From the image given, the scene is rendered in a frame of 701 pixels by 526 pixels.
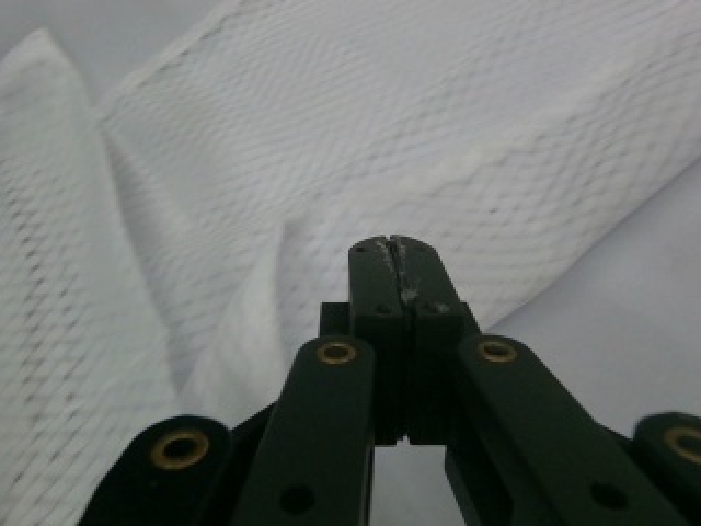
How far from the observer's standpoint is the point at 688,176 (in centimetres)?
15.4

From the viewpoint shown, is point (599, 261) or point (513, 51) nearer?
point (599, 261)

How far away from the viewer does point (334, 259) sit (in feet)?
0.58

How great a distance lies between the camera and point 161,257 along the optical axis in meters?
0.20

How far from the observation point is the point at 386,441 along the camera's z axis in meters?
0.08

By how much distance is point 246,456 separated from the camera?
2.43 inches

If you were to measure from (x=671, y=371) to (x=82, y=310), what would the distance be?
0.21m

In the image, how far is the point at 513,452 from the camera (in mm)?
54

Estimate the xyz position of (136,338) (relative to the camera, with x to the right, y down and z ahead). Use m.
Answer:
(-0.081, 0.029, 0.183)

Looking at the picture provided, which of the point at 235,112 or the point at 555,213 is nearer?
the point at 555,213

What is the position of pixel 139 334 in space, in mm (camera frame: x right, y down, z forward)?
(-81, 27, 184)

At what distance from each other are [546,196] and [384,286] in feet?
0.34

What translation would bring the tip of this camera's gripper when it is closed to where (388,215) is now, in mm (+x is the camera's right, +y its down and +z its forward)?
(3, -24, 66)

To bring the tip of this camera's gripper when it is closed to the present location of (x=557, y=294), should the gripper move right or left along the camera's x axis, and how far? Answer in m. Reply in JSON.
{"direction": "right", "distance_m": 0.054}

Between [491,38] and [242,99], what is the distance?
11.7 cm

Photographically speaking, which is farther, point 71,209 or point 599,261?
point 71,209

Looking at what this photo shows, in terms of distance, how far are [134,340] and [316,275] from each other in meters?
0.07

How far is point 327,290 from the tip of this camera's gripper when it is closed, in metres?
0.06

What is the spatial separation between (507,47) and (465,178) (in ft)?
0.22

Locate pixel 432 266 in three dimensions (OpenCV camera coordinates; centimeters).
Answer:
(1.6, 0.1, 9.4)

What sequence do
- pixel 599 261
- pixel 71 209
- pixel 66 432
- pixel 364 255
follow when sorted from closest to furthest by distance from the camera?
pixel 364 255 → pixel 599 261 → pixel 66 432 → pixel 71 209

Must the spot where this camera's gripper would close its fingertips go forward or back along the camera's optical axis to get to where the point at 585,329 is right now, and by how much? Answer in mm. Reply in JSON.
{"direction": "forward", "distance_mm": 30}

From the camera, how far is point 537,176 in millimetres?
169

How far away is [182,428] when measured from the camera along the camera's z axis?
0.06m

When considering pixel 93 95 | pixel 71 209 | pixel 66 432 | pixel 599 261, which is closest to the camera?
pixel 599 261

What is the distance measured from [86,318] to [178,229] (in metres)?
0.05

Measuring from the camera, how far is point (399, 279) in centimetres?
9.1
